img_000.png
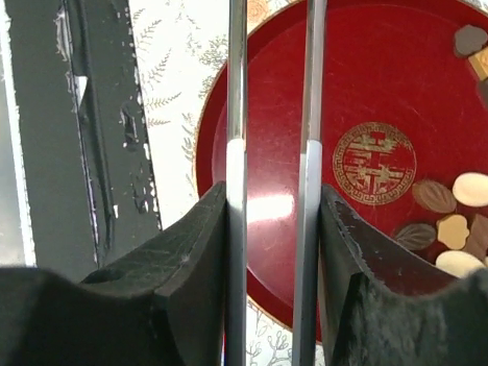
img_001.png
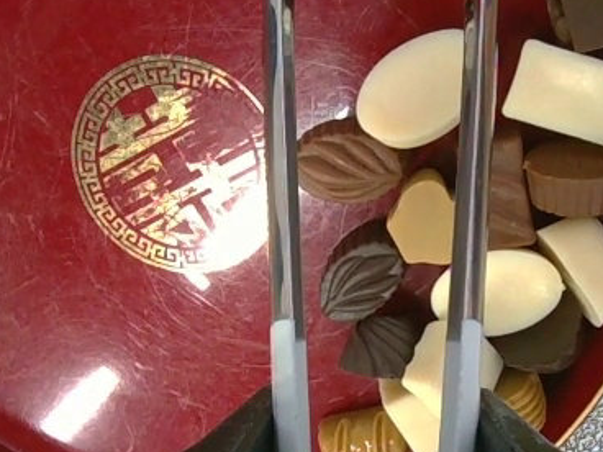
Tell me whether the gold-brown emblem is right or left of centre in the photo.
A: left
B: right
A

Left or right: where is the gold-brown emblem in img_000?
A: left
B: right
B

